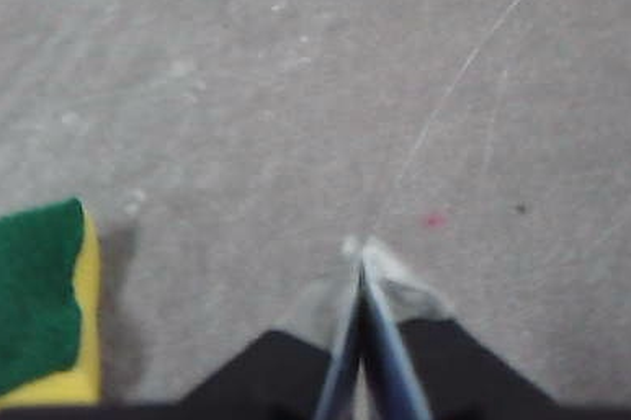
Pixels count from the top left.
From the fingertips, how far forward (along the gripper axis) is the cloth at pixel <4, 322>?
Looks like 4.6 in.

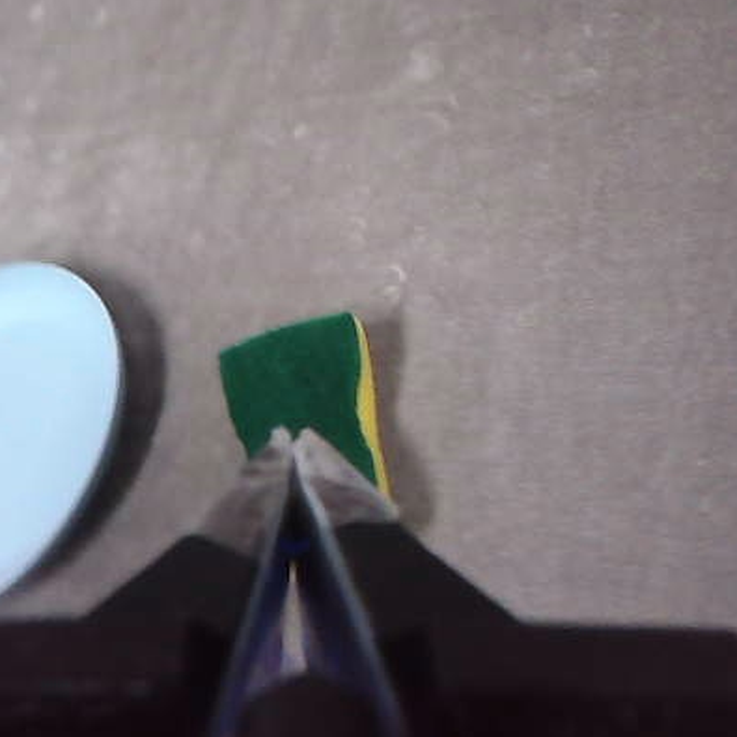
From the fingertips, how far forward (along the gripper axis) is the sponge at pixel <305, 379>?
Looks like 8.2 in.

